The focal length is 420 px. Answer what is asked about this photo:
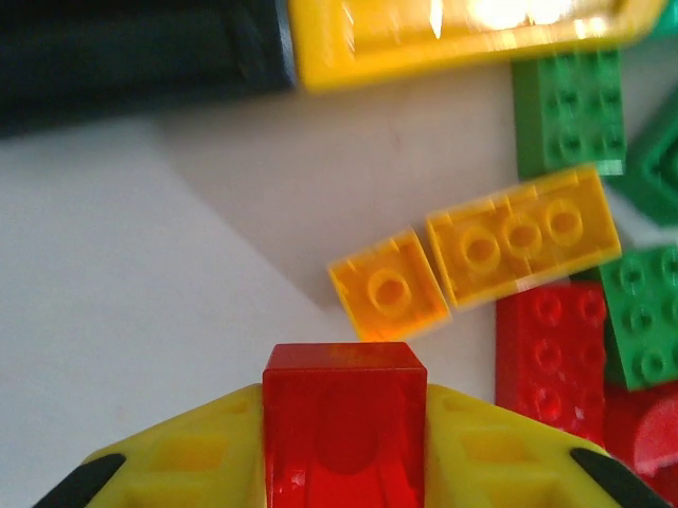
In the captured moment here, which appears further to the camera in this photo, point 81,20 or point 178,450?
point 81,20

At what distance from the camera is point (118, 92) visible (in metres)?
0.12

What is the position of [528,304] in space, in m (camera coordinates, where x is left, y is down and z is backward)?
(-0.065, 0.018, -0.144)

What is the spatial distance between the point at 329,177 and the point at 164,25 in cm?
7.2

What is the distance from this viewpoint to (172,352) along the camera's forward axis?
0.503ft

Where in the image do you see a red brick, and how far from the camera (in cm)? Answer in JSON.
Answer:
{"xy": [344, 407], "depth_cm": 7.6}

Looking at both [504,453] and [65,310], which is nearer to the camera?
[504,453]

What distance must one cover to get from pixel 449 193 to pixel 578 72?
61mm

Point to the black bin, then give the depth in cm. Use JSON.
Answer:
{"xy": [138, 53], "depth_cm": 11.7}

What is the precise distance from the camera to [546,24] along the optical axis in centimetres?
13.3

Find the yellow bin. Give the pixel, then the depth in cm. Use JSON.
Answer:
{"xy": [445, 37], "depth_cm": 12.9}

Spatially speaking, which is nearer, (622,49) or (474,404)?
(474,404)

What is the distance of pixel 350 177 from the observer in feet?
0.53

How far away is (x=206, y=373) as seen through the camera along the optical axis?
0.15 meters

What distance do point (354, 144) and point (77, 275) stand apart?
11.4 centimetres

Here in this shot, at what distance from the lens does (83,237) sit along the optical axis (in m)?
0.15

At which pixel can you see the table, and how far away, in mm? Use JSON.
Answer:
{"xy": [138, 296], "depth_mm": 153}

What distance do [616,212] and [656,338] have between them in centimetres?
5.2

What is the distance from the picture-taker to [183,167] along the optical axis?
0.16 meters

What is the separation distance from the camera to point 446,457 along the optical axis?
0.06 m

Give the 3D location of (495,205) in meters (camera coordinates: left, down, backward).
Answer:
(-0.054, -0.016, -0.144)
